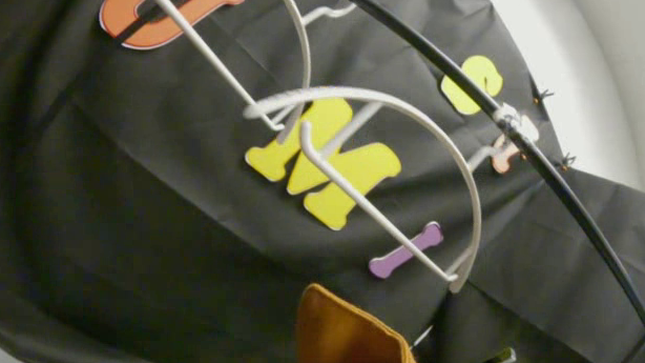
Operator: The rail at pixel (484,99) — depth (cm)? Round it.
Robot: 27 cm.
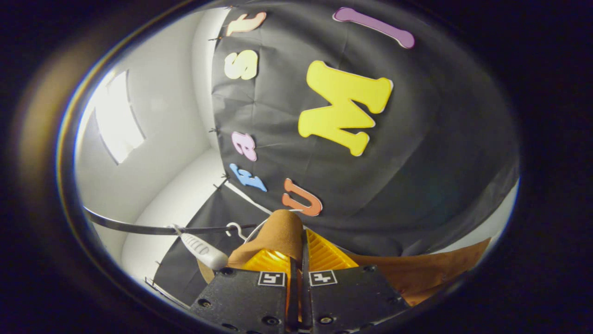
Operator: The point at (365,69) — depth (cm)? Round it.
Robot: 31 cm.
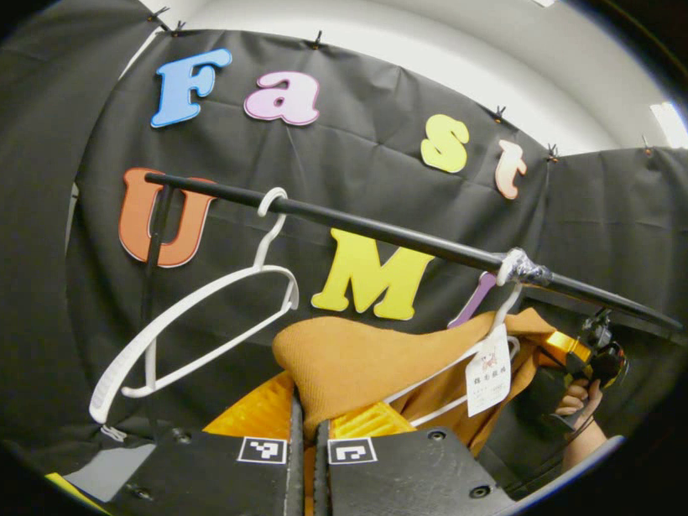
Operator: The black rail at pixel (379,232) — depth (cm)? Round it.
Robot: 19 cm.
